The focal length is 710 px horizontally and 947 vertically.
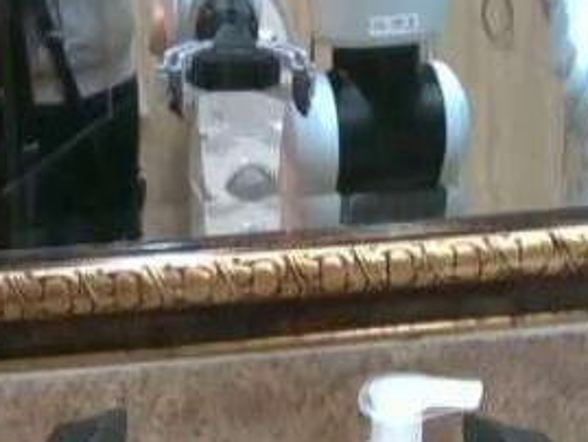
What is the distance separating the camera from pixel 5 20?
921 millimetres

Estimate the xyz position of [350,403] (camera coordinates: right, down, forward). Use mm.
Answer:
(23, 56, 299)

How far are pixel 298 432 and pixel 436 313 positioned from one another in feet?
0.221

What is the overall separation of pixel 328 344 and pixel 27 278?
0.119 metres

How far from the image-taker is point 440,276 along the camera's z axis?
28.3 cm

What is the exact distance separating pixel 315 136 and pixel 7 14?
19.84 inches

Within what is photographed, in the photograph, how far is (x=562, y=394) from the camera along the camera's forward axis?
0.994ft

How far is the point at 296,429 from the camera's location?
30.0 centimetres

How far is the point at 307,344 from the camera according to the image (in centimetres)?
29.1

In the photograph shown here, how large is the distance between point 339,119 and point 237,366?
37.8cm

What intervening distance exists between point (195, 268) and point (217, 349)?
0.029 m

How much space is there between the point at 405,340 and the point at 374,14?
1.211 ft

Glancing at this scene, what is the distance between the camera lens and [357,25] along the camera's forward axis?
24.51 inches

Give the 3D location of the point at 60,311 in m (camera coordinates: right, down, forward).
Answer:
(-0.091, 0.026, 0.273)

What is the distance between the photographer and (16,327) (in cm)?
27.4

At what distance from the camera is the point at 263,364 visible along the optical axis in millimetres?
291

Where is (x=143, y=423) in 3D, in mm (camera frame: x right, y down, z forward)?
(-63, 62, 295)

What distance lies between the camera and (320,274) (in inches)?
10.99
